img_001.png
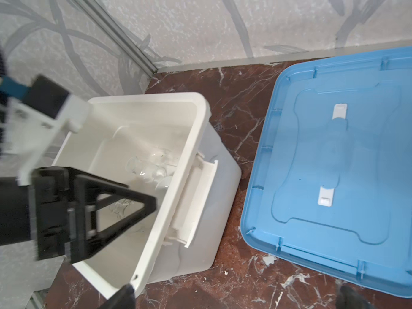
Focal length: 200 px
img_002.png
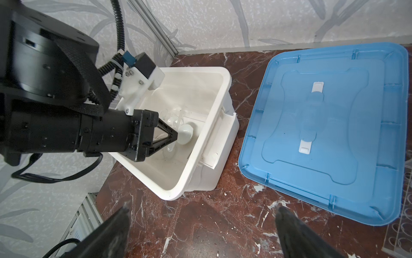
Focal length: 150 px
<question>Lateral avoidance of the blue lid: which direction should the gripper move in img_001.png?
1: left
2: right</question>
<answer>1: left</answer>
